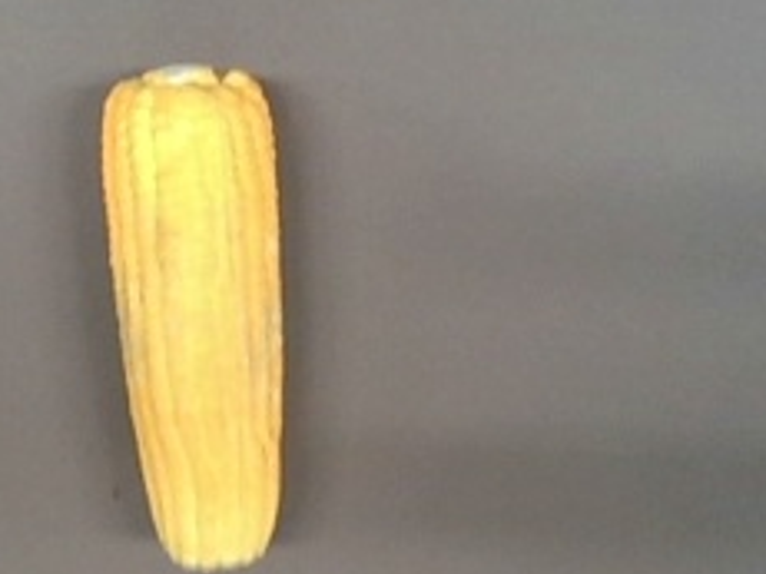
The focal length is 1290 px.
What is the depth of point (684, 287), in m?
0.415
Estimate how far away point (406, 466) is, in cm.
43.1
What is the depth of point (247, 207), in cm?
36.8
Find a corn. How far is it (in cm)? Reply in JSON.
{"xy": [187, 127], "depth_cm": 35.9}
